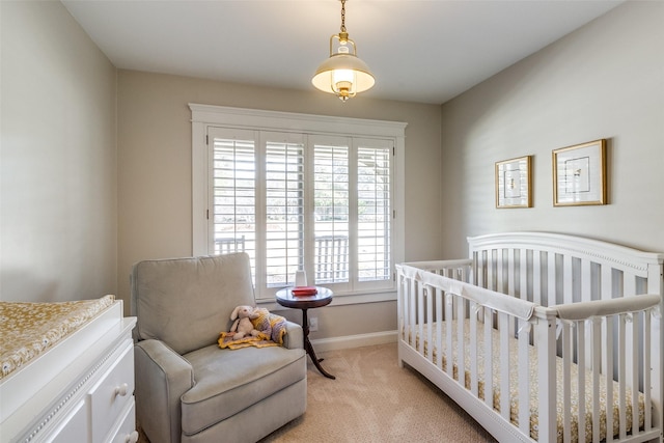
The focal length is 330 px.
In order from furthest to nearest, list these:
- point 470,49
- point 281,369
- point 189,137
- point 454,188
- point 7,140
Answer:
point 454,188
point 189,137
point 470,49
point 281,369
point 7,140

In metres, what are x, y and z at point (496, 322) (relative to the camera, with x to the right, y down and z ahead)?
(1.37, 0.84, 2.75)

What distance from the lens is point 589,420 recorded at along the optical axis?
1495 mm

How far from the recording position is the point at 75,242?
77.5 inches

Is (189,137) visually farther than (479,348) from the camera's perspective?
Yes

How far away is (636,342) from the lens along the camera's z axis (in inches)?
62.7

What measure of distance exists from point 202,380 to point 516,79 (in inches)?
115

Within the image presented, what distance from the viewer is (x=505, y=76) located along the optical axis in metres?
2.62

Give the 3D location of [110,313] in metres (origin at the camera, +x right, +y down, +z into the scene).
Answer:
(-0.75, 0.31, 1.13)

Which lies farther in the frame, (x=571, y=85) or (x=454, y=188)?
(x=454, y=188)

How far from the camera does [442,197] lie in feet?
11.3

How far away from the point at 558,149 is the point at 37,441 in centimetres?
275

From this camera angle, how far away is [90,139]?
7.06 ft

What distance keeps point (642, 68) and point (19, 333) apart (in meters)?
2.80

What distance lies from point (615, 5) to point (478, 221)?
5.46 feet

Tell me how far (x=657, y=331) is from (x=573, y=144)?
1136 mm

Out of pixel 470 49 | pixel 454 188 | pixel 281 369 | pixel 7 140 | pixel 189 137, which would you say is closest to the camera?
pixel 7 140

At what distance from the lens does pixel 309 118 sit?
9.85 ft

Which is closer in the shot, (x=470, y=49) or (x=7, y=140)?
(x=7, y=140)

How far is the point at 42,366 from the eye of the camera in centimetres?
75

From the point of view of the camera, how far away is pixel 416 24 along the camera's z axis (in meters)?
2.01

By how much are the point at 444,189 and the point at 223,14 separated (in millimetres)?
2509

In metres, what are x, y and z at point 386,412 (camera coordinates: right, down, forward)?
(0.35, 1.22, 2.11)
